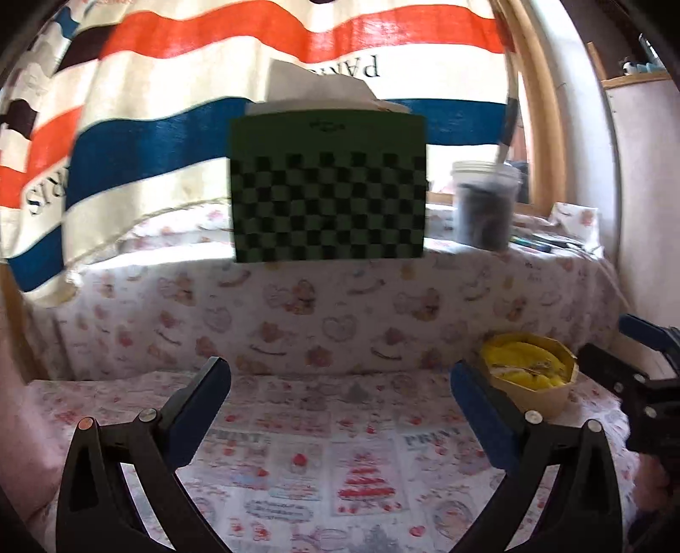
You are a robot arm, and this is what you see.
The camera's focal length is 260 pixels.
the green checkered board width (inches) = 3.6
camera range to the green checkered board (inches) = 8.3
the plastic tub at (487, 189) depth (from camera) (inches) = 9.9
